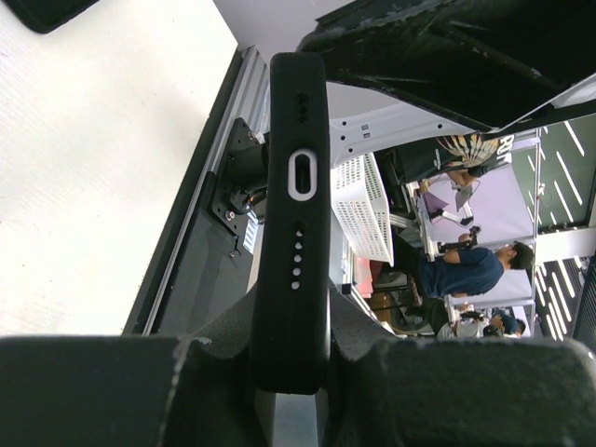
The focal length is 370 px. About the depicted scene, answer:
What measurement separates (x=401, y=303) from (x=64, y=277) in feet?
12.446

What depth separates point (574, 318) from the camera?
13.192ft

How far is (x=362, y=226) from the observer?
3.128ft

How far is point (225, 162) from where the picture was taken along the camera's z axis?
0.534 meters

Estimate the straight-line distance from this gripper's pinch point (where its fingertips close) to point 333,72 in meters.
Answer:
0.080

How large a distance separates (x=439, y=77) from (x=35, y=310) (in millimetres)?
315

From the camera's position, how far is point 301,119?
0.079 metres

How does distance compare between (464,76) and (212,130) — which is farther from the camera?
(212,130)

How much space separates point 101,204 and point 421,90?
32.6 cm

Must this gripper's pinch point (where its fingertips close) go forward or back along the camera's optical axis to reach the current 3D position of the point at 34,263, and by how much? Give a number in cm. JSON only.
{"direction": "forward", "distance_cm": 13.2}

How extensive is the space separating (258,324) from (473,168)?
2.196m

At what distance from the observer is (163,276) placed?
0.402 meters

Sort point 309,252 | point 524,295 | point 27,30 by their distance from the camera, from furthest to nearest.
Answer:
1. point 524,295
2. point 27,30
3. point 309,252

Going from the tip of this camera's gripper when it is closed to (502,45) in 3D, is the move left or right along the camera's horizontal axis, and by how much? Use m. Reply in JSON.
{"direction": "right", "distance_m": 0.056}

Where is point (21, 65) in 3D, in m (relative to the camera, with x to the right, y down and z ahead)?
(-0.230, -0.135, 0.299)

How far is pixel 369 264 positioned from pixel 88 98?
2.903 metres

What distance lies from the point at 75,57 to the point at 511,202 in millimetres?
4165

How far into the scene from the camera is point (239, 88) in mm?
628

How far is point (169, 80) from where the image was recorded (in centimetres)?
46.6

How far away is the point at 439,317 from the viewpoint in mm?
4025

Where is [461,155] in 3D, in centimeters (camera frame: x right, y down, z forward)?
(83.4, -37.9, 188.3)

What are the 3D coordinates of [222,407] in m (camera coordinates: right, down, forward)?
(-0.012, 0.027, 0.054)

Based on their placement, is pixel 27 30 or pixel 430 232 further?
pixel 430 232

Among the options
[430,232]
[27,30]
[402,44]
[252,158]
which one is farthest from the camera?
[430,232]

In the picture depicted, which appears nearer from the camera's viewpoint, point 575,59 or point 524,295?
point 575,59

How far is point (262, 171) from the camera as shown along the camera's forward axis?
517 millimetres

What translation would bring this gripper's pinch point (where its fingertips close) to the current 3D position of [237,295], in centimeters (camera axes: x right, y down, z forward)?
(-8.6, 7.6, 36.2)
